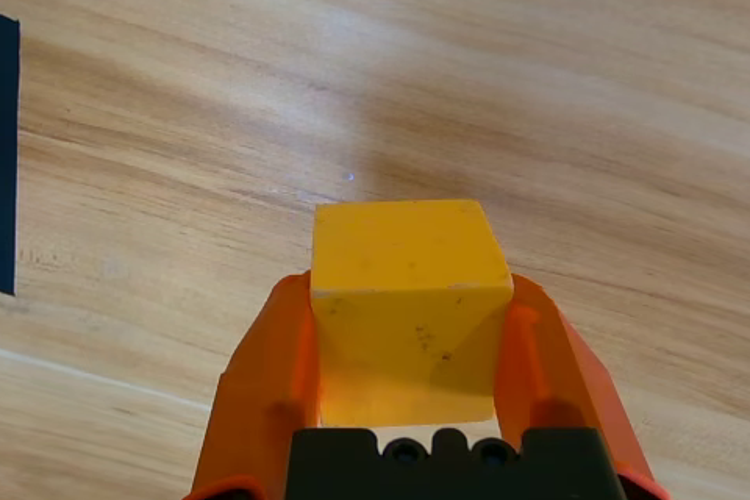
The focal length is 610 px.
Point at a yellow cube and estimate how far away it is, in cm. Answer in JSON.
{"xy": [408, 275], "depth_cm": 12.6}
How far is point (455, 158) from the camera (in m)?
0.196
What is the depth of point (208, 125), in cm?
19.7
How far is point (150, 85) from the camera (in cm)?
19.2
